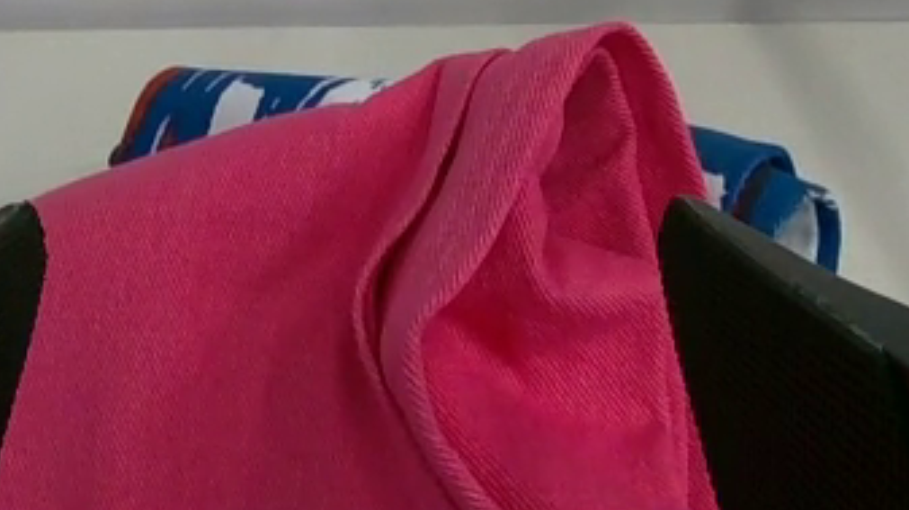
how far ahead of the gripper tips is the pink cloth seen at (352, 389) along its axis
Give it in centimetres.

2.7

